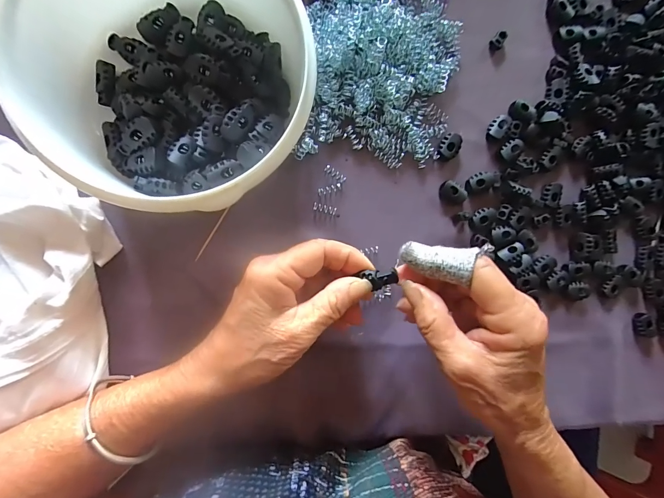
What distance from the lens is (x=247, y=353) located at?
0.196 metres

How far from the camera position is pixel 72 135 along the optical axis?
212 mm

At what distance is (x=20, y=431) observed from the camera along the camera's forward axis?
0.673 ft

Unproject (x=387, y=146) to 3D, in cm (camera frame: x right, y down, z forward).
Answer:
(4.4, -8.2, 27.2)

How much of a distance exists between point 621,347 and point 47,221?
1.517ft

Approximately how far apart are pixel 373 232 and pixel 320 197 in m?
0.051

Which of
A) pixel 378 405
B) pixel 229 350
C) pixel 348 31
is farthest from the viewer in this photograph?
pixel 378 405

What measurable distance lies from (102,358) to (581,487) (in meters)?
0.325

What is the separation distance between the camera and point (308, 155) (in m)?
0.268

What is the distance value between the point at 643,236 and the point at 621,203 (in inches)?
1.50

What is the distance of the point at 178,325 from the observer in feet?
0.840

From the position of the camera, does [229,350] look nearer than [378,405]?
Yes

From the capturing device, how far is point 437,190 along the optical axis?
28.5cm

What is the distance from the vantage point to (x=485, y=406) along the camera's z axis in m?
0.196

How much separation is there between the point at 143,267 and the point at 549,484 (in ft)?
1.010

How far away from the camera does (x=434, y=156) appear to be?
0.919 ft

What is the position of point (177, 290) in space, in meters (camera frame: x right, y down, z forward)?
(-0.117, 0.032, 0.257)

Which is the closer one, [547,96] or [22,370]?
[22,370]

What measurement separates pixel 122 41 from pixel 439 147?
0.245 m

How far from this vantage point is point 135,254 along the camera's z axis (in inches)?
9.90

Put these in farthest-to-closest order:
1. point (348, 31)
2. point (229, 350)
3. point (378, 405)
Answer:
point (378, 405)
point (348, 31)
point (229, 350)

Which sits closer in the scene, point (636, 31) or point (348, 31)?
point (348, 31)

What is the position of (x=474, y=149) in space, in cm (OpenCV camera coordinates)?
(12.2, -8.4, 29.0)
